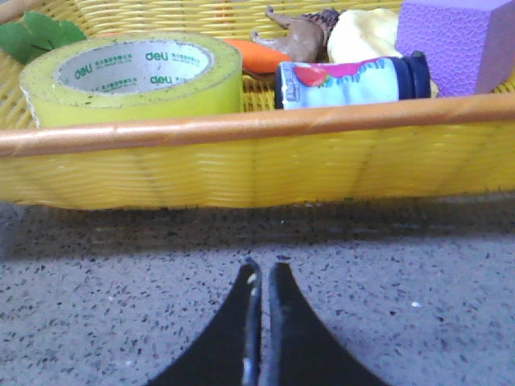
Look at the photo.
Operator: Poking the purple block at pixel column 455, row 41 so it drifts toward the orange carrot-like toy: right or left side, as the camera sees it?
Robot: right
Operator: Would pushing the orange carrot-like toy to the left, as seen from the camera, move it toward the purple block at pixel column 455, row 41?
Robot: no
